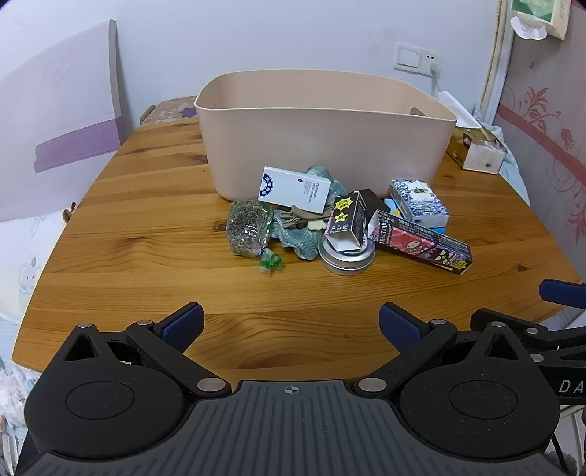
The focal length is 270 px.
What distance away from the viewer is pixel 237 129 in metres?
0.232

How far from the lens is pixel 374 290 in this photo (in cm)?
23.1

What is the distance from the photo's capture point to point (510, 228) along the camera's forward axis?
296mm

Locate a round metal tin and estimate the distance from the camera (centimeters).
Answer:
(346, 256), 23.3 centimeters

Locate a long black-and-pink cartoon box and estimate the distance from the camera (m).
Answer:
[421,245], 0.229 m

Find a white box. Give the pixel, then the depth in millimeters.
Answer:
(295,188), 233 millimeters

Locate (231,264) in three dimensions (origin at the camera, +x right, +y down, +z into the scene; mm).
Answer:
(-55, 24, 250)

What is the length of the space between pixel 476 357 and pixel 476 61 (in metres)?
1.017

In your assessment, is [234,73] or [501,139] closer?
[234,73]

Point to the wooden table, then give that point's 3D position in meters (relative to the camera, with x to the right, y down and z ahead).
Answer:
(154,234), at (-0.152, -0.006, 0.278)

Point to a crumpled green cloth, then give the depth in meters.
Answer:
(311, 234), 0.249 meters

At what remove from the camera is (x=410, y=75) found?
671 millimetres

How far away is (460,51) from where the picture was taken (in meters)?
0.595

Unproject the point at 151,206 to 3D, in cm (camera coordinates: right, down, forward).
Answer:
(-17.5, -4.1, 31.1)

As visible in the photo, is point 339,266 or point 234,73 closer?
point 339,266

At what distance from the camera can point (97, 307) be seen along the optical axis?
0.678 ft

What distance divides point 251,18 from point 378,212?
2.114 feet

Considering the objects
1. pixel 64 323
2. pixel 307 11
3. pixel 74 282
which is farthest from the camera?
pixel 307 11

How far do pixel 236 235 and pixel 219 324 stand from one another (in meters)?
0.083

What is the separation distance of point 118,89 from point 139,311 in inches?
28.86

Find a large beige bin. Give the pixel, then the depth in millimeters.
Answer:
[325, 147], 248 millimeters

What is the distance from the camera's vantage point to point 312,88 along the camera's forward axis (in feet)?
1.258

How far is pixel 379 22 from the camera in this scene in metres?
0.550
